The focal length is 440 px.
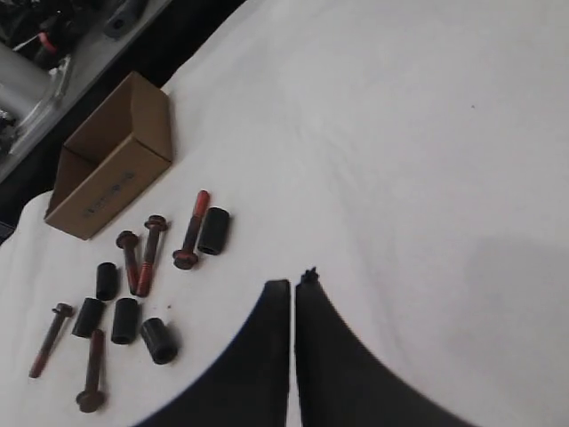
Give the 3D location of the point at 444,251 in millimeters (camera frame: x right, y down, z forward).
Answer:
(83, 30, 235)

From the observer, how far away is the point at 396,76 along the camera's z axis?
339 millimetres

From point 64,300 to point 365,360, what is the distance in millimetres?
541

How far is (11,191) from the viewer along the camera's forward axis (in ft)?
2.658

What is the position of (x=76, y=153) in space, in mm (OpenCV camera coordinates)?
(-310, -60, 643)

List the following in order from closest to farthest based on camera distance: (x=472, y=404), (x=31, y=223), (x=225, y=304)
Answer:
(x=472, y=404), (x=225, y=304), (x=31, y=223)

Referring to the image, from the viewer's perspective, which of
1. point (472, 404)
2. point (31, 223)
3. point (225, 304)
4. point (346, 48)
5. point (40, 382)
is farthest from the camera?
point (31, 223)

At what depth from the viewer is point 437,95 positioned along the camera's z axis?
0.980 feet

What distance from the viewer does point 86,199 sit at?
512 mm

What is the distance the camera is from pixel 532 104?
24.6 centimetres

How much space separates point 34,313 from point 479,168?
574 millimetres

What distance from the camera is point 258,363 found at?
0.084 metres

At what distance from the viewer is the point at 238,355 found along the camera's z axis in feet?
0.291

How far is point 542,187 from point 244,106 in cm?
33.7

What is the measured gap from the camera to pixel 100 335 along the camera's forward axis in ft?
1.336

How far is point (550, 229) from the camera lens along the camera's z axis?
20.5 cm

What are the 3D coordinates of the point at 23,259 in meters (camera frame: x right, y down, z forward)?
(-0.434, 0.105, 0.721)

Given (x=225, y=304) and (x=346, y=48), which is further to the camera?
(x=346, y=48)

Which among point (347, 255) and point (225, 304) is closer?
point (347, 255)

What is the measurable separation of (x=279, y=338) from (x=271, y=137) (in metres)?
0.336

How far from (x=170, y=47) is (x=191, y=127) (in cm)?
19.3

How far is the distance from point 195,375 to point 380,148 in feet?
0.687
